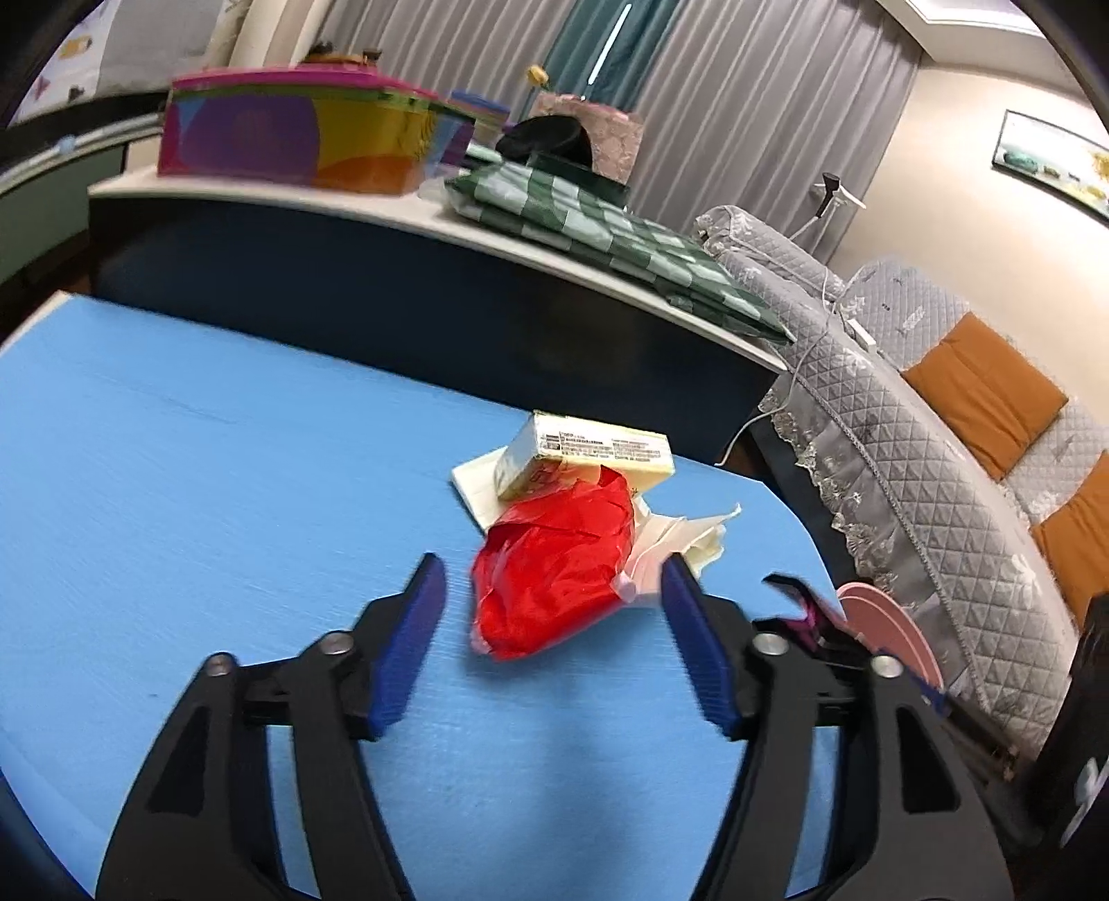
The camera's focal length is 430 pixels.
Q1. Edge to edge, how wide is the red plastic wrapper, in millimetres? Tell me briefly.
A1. The red plastic wrapper: about 63 millimetres.

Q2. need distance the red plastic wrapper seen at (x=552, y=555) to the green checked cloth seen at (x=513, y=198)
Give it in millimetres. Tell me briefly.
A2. That's roughly 201 millimetres.

